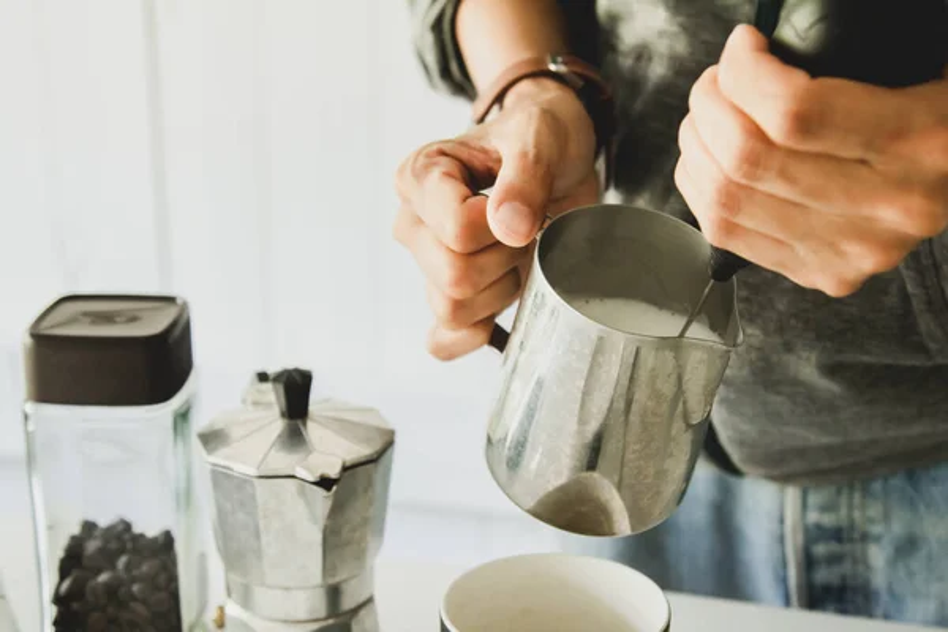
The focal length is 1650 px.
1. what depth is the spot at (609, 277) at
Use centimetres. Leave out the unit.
65.5
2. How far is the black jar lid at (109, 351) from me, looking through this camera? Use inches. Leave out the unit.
25.7
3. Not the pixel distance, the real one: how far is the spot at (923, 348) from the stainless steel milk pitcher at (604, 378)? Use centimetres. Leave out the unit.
24.0
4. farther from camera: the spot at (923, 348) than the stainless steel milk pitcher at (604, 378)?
yep
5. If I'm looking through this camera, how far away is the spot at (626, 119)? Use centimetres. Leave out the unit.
79.6
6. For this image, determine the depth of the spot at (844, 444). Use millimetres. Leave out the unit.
814
